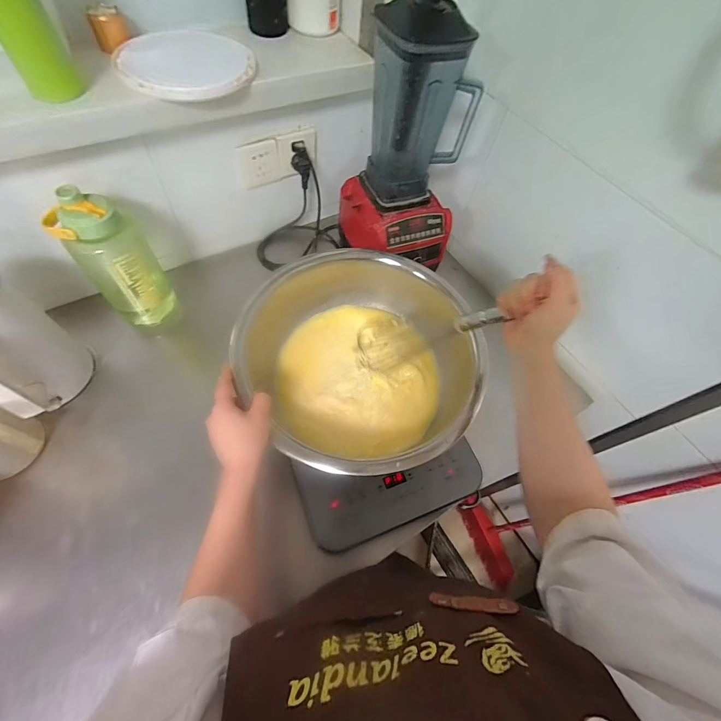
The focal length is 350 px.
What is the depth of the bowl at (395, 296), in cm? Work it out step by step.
Edge pixels: (228, 362), (486, 362)
True size: about 43.1 cm
Size in pixels = 486 - 228 = 258 px
Distance from the camera = focal length * true size / size in pixels = 350 * 43.1 / 258 = 58.5 cm
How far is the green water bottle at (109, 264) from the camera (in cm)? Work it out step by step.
Edge pixels: (56, 188), (169, 316)
True size: about 31.0 cm
Size in pixels = sqrt((169 - 56)^2 + (316 - 188)^2) = 171 px
Distance from the camera = focal length * true size / size in pixels = 350 * 31.0 / 171 = 63.5 cm
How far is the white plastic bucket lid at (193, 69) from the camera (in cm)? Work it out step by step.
Edge pixels: (114, 65), (256, 65)
True size: about 22.9 cm
Size in pixels = 256 - 114 = 142 px
Distance from the camera = focal length * true size / size in pixels = 350 * 22.9 / 142 = 56.4 cm
